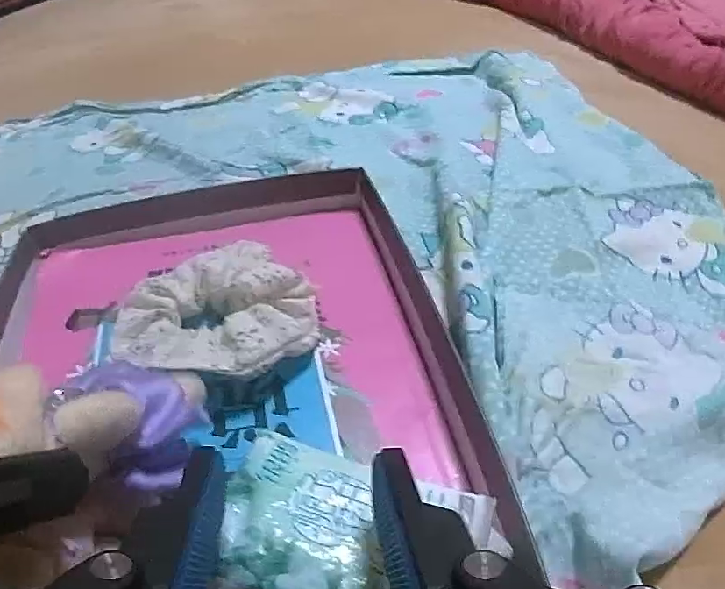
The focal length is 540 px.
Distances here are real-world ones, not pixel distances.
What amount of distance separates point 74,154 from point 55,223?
0.196m

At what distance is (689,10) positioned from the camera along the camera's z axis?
0.574 m

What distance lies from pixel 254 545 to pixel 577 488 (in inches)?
5.44

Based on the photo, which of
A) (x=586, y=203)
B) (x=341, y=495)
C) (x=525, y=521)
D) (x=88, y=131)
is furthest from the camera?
(x=88, y=131)

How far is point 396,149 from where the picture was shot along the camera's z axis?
418 millimetres

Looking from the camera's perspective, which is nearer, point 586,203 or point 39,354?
point 39,354

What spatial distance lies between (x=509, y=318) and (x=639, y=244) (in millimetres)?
125

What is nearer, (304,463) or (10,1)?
(304,463)

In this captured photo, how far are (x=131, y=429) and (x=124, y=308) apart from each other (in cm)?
14.5

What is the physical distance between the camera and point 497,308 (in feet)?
0.865

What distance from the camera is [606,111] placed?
48.8cm

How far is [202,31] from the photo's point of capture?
0.745 metres

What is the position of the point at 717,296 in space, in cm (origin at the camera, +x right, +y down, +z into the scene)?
(21.8, -0.2, 27.9)

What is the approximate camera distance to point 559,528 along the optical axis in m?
0.179

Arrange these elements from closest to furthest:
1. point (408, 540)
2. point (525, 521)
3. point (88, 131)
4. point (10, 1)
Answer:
point (408, 540) → point (525, 521) → point (88, 131) → point (10, 1)

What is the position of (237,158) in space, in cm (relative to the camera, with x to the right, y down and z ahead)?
(-10.0, -11.1, 42.2)

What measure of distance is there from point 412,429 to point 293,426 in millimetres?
51

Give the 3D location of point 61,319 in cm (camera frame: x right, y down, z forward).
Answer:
(-16.9, 1.3, 27.3)

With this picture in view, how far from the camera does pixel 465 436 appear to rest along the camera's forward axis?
20.9 centimetres

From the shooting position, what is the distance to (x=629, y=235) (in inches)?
12.49

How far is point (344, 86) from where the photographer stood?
1.710 ft

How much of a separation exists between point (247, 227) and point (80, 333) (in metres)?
0.121

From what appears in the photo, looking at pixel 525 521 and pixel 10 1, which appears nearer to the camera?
pixel 525 521
